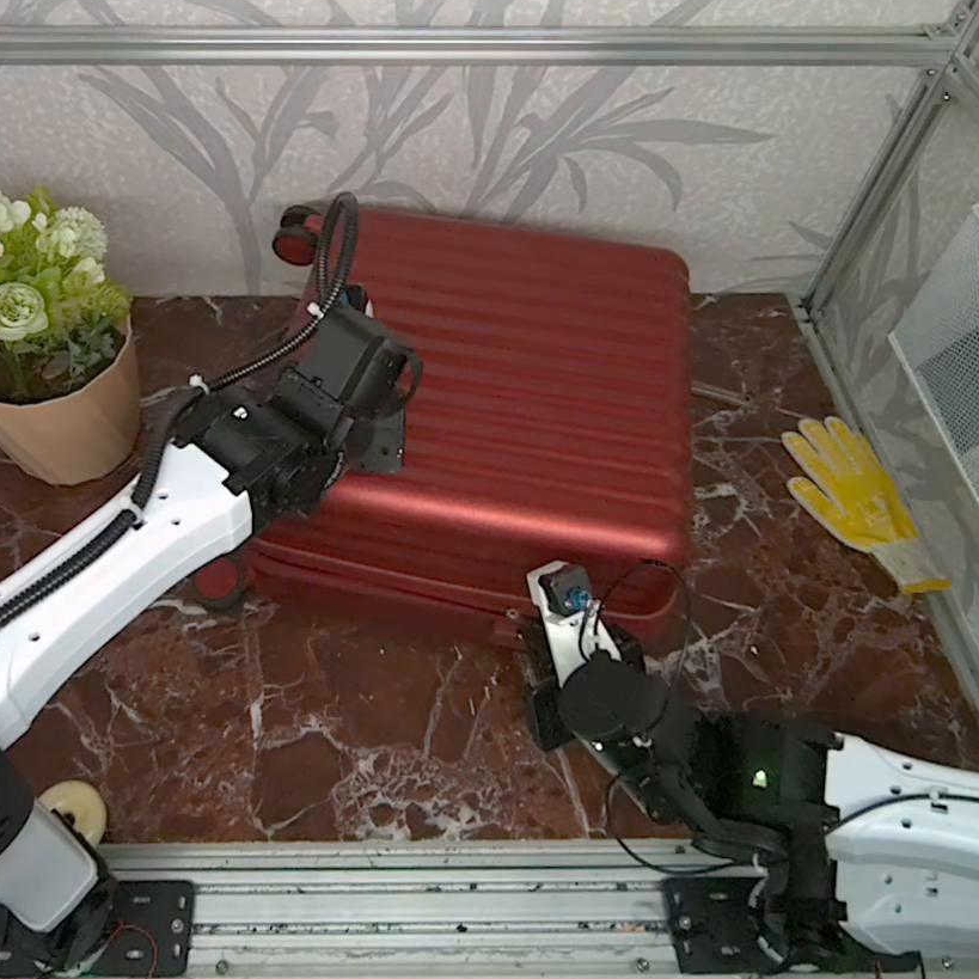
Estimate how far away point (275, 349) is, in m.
0.592
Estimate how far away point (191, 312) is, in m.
1.215
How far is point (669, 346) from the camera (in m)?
0.869
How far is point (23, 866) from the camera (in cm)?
55.6
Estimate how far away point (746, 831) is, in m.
0.548
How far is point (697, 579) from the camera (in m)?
0.966
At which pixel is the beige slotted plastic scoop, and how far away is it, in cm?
(713, 355), 117.8 cm
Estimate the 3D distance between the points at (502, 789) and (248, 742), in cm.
24.7
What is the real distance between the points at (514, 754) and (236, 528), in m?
0.482
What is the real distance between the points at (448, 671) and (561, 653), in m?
0.255
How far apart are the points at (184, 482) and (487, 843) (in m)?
0.519
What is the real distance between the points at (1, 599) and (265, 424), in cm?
17.5
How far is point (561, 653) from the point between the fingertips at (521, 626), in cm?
10.7
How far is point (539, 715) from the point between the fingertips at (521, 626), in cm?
10.9
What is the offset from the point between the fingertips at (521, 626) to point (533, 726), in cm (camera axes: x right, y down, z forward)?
-0.9, 4.8, -10.0
